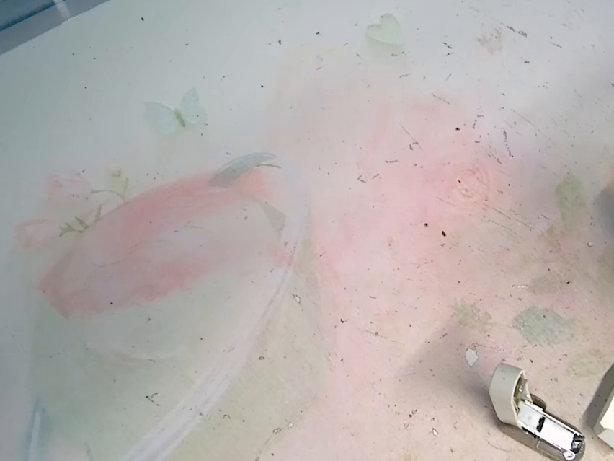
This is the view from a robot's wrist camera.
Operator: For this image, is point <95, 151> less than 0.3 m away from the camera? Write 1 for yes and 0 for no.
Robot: 0
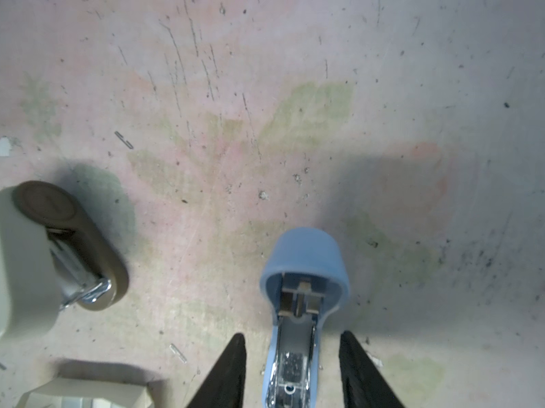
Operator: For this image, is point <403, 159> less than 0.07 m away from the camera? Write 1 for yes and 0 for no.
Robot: 0
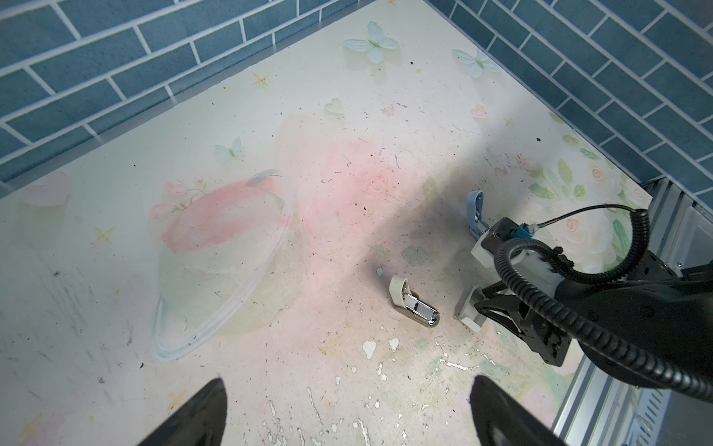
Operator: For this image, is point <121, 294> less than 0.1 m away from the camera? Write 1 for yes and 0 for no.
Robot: 0
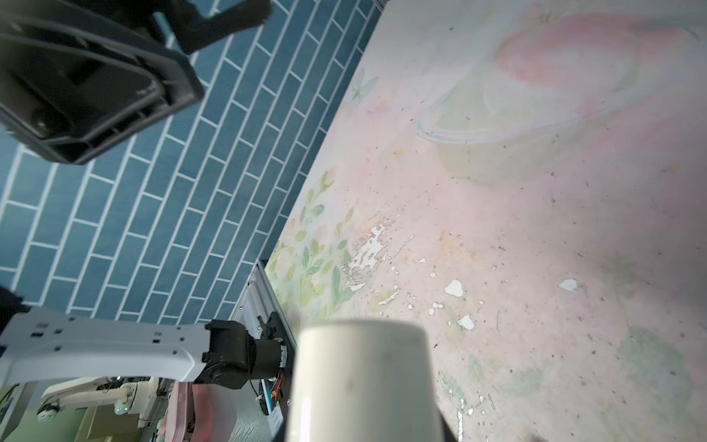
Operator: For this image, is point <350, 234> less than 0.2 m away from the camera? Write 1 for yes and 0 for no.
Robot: 0
